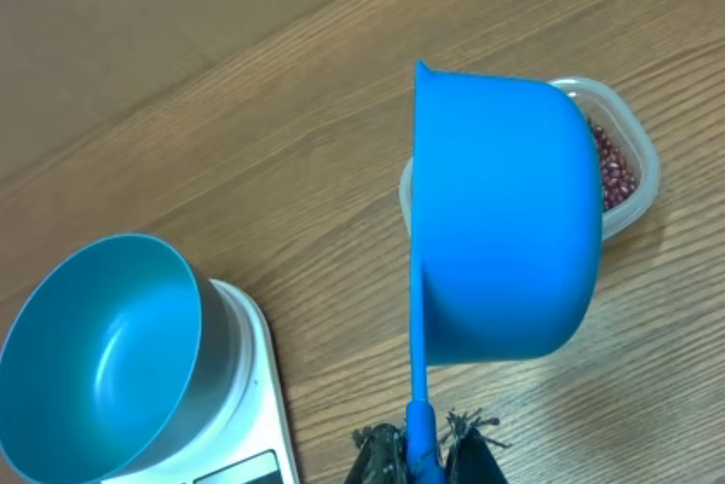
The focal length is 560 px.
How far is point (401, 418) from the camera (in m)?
0.398
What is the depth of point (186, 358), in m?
0.431
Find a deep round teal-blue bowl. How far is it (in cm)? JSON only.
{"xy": [113, 366], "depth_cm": 43.9}
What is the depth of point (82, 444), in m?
0.396
